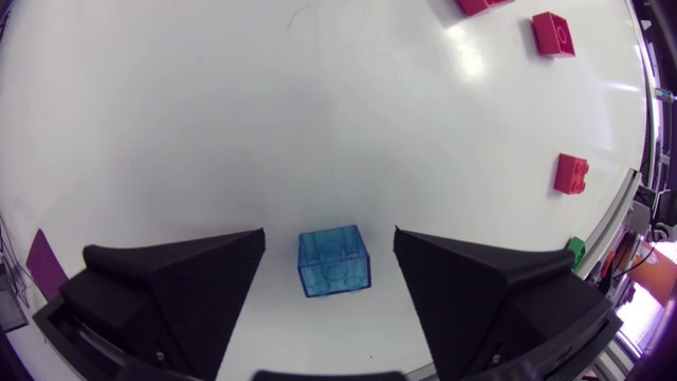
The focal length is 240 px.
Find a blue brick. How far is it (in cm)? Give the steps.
Pixel: (334, 270)
Opposite edges: (298, 267), (367, 255)
Size in pixels = √((367 - 298)² + (267 - 255)²) = 70 px
Real size ≈ 3.0 cm
Distance from the camera = focal length × real size / size in pixels = 240 × 3.0 / 70 = 10.3 cm
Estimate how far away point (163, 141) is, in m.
0.108
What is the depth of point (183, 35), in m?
0.096
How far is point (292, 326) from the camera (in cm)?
14.3
